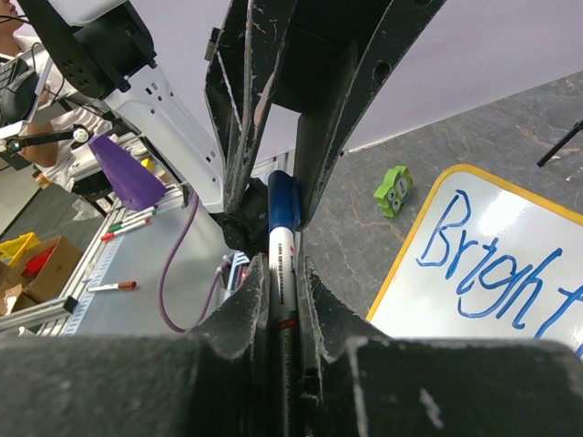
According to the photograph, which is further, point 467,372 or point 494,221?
point 494,221

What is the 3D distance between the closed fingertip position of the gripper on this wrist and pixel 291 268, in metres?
0.028

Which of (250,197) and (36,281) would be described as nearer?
(250,197)

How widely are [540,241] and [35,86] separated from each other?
757 millimetres

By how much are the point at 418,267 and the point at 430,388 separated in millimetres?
318

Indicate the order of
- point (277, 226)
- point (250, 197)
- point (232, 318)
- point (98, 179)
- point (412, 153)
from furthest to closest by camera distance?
point (98, 179)
point (412, 153)
point (250, 197)
point (277, 226)
point (232, 318)

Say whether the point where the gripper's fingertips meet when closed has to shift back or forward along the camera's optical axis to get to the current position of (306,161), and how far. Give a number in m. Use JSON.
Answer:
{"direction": "forward", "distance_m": 0.046}

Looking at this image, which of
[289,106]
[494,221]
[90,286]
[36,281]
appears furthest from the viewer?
[36,281]

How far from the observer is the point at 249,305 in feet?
0.299

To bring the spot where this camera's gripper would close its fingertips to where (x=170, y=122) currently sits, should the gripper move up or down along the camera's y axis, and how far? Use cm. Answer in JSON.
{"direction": "up", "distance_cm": 13.1}

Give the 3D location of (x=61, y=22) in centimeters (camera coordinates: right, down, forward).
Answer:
(-22.3, -19.1, 37.9)

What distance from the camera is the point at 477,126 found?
654mm

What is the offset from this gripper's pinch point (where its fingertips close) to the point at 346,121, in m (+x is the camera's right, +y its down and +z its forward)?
(0.026, -0.061, 0.027)

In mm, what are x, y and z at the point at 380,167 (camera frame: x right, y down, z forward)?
(156, -89, 692)

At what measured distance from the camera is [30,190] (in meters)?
4.399

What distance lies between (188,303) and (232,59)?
0.536m

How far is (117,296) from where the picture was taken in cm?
76.9

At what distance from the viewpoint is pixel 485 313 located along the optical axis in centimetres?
27.5

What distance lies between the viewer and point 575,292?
0.230 m

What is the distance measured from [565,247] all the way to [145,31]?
45.2 cm

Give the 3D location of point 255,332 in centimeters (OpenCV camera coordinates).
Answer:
(-0.7, 2.2, 7.5)

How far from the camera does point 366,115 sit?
2.596 ft

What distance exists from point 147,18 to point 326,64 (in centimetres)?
63.1

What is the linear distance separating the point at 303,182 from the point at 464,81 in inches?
26.66

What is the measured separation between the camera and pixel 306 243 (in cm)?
64.0

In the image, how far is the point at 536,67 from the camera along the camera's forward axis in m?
0.711
